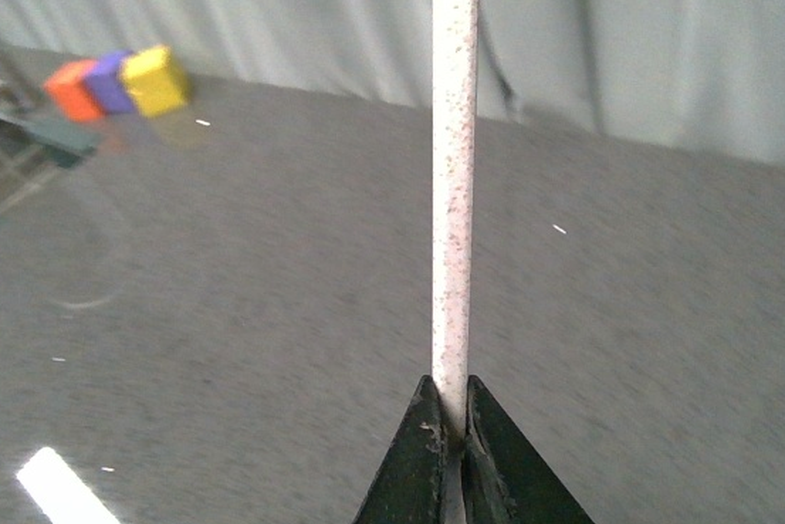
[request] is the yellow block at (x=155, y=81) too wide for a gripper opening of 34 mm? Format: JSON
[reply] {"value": true}
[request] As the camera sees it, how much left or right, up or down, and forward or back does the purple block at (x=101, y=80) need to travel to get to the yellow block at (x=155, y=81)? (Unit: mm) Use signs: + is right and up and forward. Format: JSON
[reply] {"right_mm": 87, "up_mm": -12, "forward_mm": -28}
